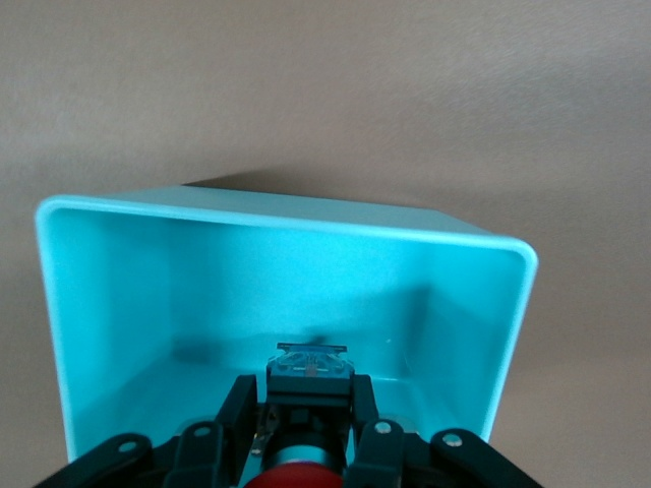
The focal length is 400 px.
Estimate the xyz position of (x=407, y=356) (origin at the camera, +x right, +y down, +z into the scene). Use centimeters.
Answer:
(4.0, 5.5, 19.9)

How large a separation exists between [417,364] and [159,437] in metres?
0.120

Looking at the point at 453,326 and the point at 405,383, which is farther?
the point at 405,383

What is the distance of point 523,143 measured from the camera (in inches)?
6.71

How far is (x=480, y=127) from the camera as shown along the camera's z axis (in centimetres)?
16.8

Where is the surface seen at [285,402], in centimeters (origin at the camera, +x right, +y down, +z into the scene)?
(-1.5, 5.2, 13.4)

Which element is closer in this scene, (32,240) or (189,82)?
(189,82)

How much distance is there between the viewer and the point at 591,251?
185mm

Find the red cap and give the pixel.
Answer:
(296,478)

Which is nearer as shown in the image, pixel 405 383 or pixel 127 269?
pixel 127 269

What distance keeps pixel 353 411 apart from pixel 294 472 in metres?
0.033

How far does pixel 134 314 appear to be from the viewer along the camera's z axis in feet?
0.548

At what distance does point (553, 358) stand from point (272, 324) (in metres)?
0.146

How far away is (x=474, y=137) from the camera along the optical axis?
0.170 meters

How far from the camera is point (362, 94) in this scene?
0.540 ft

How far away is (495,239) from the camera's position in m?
0.117

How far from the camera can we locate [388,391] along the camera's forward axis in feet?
0.639

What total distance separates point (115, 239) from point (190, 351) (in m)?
0.076
